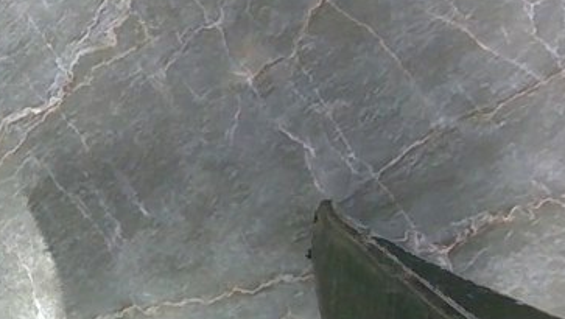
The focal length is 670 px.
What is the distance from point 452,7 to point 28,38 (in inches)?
3.97

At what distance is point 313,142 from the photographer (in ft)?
0.523

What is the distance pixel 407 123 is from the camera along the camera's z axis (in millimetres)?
158

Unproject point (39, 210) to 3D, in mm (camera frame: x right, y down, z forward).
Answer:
(-62, 13, 165)

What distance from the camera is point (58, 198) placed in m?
0.164

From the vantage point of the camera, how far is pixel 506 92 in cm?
15.6

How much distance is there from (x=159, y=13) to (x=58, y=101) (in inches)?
1.34

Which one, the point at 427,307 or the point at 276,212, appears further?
the point at 276,212

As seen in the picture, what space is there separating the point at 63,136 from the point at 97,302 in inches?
1.69

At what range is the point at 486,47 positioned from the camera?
15.6cm

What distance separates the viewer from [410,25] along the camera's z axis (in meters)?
0.157

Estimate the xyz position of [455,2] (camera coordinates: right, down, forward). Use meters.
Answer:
(0.036, -0.034, 0.156)

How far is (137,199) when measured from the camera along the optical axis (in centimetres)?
16.3

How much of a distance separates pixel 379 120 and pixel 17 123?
89 mm

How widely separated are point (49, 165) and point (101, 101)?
2.2cm

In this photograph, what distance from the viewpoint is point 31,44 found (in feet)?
0.537

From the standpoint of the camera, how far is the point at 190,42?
16.1 centimetres

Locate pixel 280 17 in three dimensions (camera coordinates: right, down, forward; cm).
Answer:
(-0.1, -3.3, 15.9)

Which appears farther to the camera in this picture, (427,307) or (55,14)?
(55,14)

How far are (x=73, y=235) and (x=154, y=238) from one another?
0.84 inches
